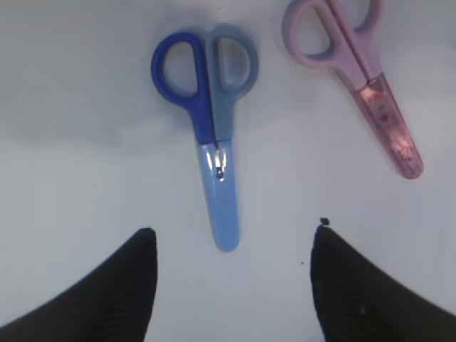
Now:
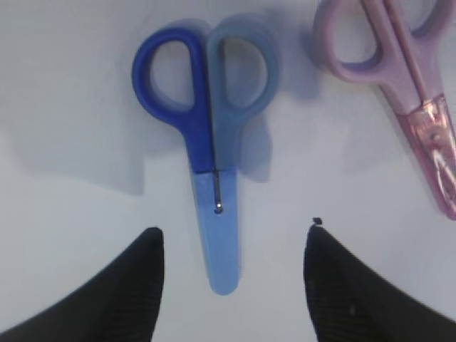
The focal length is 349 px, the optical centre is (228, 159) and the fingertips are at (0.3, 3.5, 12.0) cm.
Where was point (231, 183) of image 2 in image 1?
[229, 152]
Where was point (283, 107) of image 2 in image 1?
[264, 91]
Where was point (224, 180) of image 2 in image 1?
[222, 150]
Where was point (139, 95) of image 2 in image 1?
[156, 83]
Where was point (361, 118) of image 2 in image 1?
[324, 97]
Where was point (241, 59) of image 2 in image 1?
[230, 54]
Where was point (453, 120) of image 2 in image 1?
[393, 94]
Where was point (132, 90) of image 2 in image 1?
[151, 80]
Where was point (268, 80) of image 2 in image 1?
[251, 68]
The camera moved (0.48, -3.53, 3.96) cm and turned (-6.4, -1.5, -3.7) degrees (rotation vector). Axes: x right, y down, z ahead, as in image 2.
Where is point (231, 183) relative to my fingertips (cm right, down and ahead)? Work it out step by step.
Same point in image 1: (229, 152)
Lens distortion: small
With the camera's turn undone = (229, 152) rotated by (6.4, 1.5, 3.7) degrees = (240, 113)
Parallax in y = 113 - 183 = -70 px
Pixels from centre = 113 - 159 = -46 px
Depth = (focal length * move down - pixels from centre * move ahead) / parallax = (349 * (-3.53) - (-46) * 3.96) / (-70) = (-1231.97 - (-182.16)) / (-70) = -1049.81 / (-70) = 15.0 cm
Right of the camera = (x - centre x) * depth / focal length = (231 - 228) * 15.0 / 349 = 0.1 cm
Down from the camera = (y - centre y) * depth / focal length = (183 - 159) * 15.0 / 349 = 1.0 cm
From the fingertips = (right, down, depth) - fingertips = (0.1, 1.0, 15.0) - (0.3, 3.5, 12.0) = (-0.2, -2.5, 3.0) cm
Is that point where the fingertips would close? no
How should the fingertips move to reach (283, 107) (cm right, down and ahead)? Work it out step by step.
Same point in image 1: (264, 91)
Lens distortion: small
With the camera's turn undone = (264, 91) rotated by (6.4, 1.5, 3.7) degrees = (280, 52)
Parallax in y = 52 - 107 = -55 px
Pixels from centre = 52 - 159 = -107 px
Depth = (focal length * move down - pixels from centre * move ahead) / parallax = (349 * (-3.53) - (-107) * 3.96) / (-55) = (-1231.97 - (-423.72)) / (-55) = -808.25 / (-55) = 14.7 cm
Right of the camera = (x - centre x) * depth / focal length = (283 - 228) * 14.7 / 349 = 2.3 cm
Down from the camera = (y - centre y) * depth / focal length = (107 - 159) * 14.7 / 349 = -2.2 cm
From the fingertips = (right, down, depth) - fingertips = (2.3, -2.2, 14.7) - (0.3, 3.5, 12.0) = (2.0, -5.7, 2.7) cm
Is that point where the fingertips would close? no
